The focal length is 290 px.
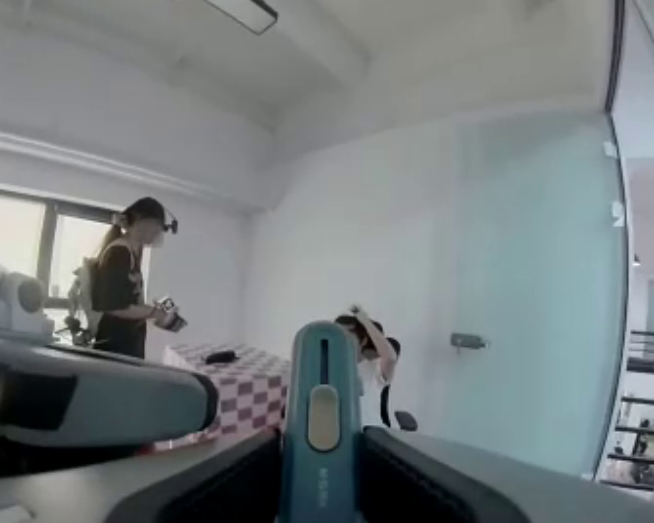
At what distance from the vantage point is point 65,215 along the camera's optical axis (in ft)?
7.156

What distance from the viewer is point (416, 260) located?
191.3 centimetres

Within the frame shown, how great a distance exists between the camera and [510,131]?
1.627m

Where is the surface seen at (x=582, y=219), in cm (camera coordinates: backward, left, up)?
(-130.8, -138.7, 25.6)

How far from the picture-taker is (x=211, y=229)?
9.771ft

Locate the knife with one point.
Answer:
(321,438)

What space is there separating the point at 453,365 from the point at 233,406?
1.278m

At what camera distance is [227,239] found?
3098 mm

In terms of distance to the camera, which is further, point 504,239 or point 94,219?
point 94,219

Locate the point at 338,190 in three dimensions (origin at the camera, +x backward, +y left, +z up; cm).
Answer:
(-246.9, -9.8, 60.4)

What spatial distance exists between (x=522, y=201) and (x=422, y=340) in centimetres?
104.1

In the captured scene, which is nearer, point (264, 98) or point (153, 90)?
point (153, 90)

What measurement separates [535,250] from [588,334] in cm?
53.9

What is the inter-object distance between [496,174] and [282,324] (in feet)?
6.838

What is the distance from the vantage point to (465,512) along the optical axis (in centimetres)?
5.4

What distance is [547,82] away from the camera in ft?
4.925

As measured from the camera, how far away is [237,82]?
285.6 cm

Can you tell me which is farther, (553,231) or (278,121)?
(278,121)
